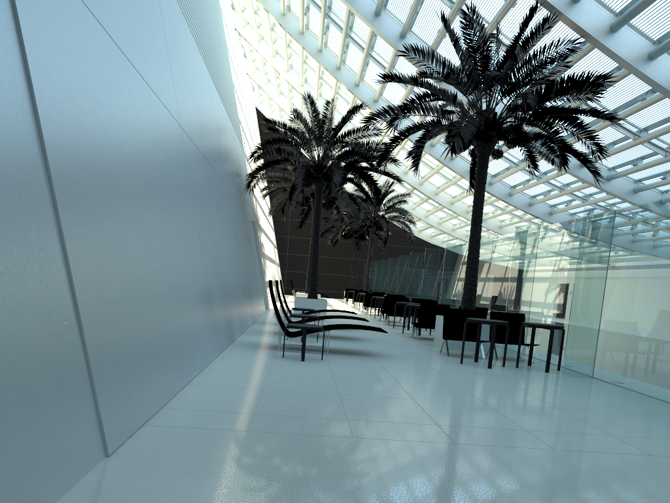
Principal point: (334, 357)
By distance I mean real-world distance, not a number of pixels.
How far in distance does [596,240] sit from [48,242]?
8.17 meters

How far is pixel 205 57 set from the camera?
1257 cm

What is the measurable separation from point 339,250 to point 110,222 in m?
38.4

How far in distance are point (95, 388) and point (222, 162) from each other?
10.5 m

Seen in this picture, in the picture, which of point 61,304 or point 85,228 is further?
point 85,228

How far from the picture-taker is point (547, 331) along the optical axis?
11023 millimetres

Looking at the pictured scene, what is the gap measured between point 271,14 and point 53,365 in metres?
23.3

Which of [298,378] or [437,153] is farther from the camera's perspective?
[437,153]

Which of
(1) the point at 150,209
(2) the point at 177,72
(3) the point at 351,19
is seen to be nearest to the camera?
(1) the point at 150,209

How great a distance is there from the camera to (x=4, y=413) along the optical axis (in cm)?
252

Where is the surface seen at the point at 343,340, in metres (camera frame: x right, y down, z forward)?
(0.19, -0.37, 12.10)

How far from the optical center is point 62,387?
3.12m

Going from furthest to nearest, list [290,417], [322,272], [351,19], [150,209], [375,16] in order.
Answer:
[322,272]
[351,19]
[375,16]
[150,209]
[290,417]

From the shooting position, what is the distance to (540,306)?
11.4 metres

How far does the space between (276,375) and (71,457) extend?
13.3 feet

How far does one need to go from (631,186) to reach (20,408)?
63.5 feet

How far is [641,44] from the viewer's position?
37.1 feet

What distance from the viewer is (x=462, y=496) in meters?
3.38

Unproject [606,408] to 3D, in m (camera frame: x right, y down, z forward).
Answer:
(3.14, 0.59, 6.61)

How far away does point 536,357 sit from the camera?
11.4m

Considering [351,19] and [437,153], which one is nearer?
[351,19]

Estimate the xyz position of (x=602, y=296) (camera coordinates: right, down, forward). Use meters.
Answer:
(4.26, -0.97, 9.06)

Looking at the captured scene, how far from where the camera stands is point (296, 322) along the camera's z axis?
1255 cm
